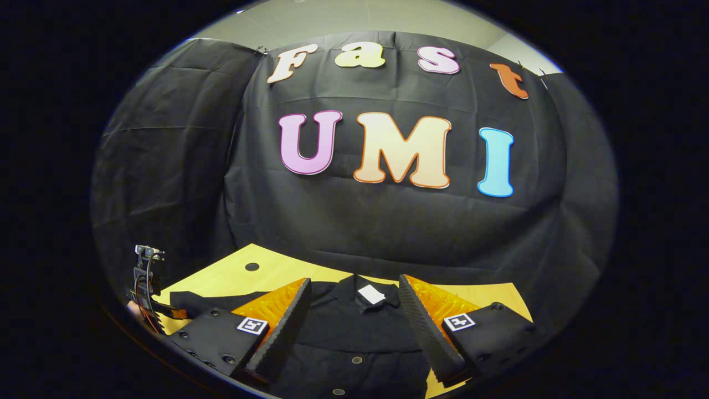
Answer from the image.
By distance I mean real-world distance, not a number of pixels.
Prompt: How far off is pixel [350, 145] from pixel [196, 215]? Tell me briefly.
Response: 882 millimeters or so.

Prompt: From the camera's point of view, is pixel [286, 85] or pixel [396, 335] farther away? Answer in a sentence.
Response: I think pixel [286, 85].

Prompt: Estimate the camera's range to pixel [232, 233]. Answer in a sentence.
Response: The camera is 951 millimeters from pixel [232, 233].

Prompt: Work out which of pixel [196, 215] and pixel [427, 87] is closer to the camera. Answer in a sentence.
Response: I'd say pixel [427, 87].

